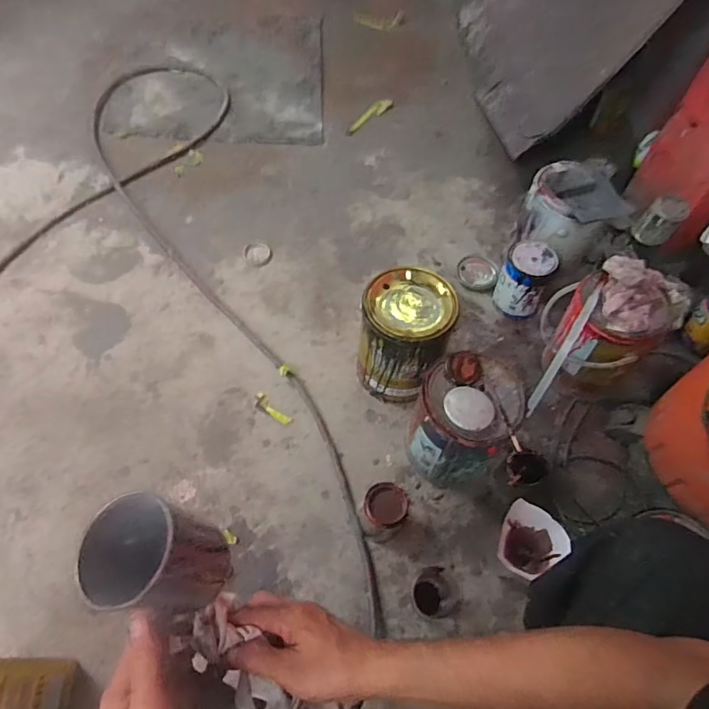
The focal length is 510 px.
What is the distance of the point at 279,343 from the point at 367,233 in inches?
14.51

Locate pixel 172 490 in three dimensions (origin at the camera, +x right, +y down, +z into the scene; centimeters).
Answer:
(-31.4, 23.7, 87.1)

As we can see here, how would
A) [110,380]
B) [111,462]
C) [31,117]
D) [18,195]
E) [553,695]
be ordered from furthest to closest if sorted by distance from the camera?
1. [31,117]
2. [18,195]
3. [110,380]
4. [111,462]
5. [553,695]

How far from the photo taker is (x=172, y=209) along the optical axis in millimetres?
1235

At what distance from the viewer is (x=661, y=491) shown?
89.3cm

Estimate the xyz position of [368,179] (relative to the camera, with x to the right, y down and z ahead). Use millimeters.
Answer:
(38, -441, 1354)

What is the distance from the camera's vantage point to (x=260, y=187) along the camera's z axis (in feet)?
4.283

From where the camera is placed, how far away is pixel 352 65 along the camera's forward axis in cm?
171.5

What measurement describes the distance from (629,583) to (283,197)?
112.4cm

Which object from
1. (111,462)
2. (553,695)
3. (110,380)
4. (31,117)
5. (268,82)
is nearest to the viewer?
(553,695)

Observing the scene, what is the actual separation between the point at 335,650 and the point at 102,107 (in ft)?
4.863

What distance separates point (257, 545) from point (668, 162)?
3.945ft

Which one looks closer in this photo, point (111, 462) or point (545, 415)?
point (111, 462)

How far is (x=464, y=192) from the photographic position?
130.7 centimetres

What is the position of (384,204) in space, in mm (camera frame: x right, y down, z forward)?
(74, -355, 1269)

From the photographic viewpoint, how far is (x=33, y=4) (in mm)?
1666

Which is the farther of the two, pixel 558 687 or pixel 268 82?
pixel 268 82

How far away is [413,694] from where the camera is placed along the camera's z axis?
388mm

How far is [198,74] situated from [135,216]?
598 mm

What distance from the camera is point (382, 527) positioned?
2.530 ft

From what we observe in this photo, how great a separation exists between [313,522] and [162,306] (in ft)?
1.819

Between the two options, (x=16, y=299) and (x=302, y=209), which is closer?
(x=16, y=299)

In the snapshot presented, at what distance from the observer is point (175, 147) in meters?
1.359
